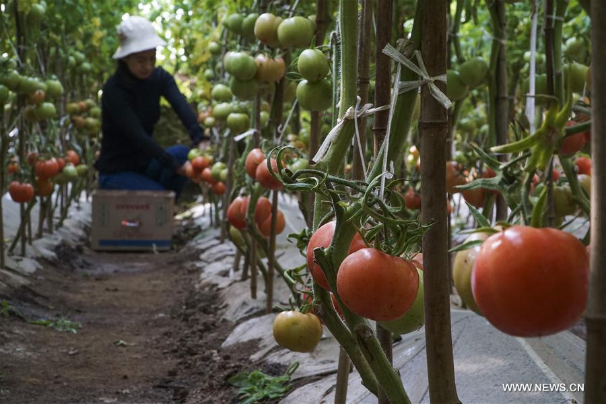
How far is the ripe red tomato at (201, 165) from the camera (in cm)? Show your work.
Opposite edges: (190, 163), (210, 163)
True size ≈ 15.2 cm
Size in pixels = 210 - 190 = 20 px
Focal length ≈ 700 px
Distance from the camera = focal length × true size / size in pixels = 700 × 15.2 / 20 = 532.0 cm
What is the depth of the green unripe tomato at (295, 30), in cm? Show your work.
Opposite edges: (276, 32), (313, 32)
True size ≈ 11.1 cm
Size in pixels = 313 - 276 = 37 px
Distance from the camera = focal length × true size / size in pixels = 700 × 11.1 / 37 = 210.0 cm
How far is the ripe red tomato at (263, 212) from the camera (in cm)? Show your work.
Opposite edges: (262, 196), (259, 224)
True size ≈ 11.4 cm
Size in pixels = √((262 - 259)² + (224 - 196)²) = 28 px
Distance from the camera = focal length × true size / size in pixels = 700 × 11.4 / 28 = 285.0 cm
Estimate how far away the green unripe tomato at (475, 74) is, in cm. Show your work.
Opposite edges: (460, 78), (487, 64)
True size ≈ 9.7 cm
Size in pixels = √((487 - 460)² + (78 - 64)²) = 30 px
Distance from the camera = focal length × true size / size in pixels = 700 × 9.7 / 30 = 226.3 cm
